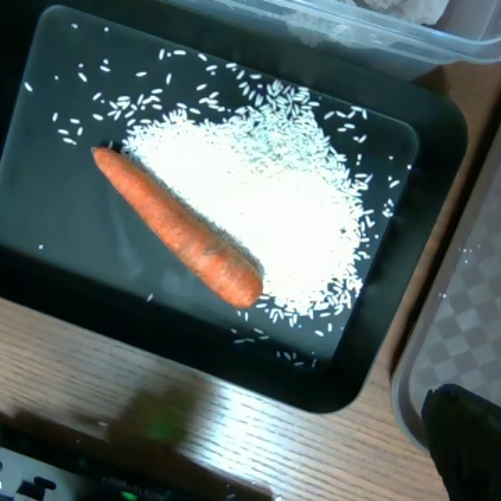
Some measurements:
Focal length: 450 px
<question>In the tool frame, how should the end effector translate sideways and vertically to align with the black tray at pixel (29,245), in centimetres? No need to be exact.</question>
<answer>Left: 12 cm; down: 6 cm</answer>
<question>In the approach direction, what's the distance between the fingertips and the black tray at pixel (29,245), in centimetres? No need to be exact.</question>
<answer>20 cm</answer>
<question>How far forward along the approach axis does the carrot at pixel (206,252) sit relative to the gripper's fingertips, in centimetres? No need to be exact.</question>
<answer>17 cm</answer>
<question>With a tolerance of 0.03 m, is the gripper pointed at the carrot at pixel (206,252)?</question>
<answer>No</answer>
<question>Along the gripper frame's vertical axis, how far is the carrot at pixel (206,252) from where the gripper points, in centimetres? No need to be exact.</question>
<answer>Down: 5 cm</answer>
